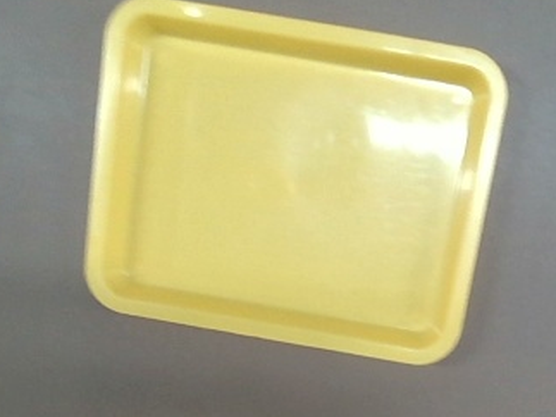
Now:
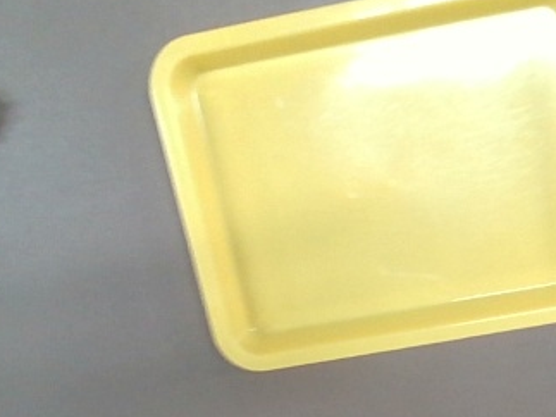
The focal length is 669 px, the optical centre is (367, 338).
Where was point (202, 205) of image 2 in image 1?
[117, 146]
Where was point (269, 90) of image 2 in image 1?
[212, 71]
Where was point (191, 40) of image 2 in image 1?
[156, 2]
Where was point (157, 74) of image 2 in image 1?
[117, 19]
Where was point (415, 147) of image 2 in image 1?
[321, 165]
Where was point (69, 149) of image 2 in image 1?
[21, 56]
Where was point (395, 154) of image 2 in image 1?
[301, 164]
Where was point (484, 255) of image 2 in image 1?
[351, 281]
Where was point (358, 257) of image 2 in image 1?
[241, 243]
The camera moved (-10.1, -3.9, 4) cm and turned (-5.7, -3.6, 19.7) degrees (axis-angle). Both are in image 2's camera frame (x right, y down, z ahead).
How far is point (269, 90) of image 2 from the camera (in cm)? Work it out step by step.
In image 1: (212, 71)
Lens distortion: small
Corrected for the turn = (212, 71) rotated by (5.7, 3.6, -19.7) degrees = (156, 61)
Shift in x = 156 - 269 = -113 px
Pixels from centre = 156 - 367 = -211 px
Depth = (focal length * move right - pixels from centre * move ahead) / shift = (669 * (-10.1) - (-211) * 4) / (-113) = (-6756.9 - (-844)) / (-113) = -5912.9 / (-113) = 52.3 cm
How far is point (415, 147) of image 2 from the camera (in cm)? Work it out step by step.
In image 1: (321, 165)
Lens distortion: small
Corrected for the turn = (321, 165) rotated by (5.7, 3.6, -19.7) degrees = (293, 114)
Shift in x = 293 - 415 = -122 px
Pixels from centre = 293 - 367 = -74 px
Depth = (focal length * move right - pixels from centre * move ahead) / shift = (669 * (-10.1) - (-74) * 4) / (-122) = (-6756.9 - (-296)) / (-122) = -6460.9 / (-122) = 53.0 cm
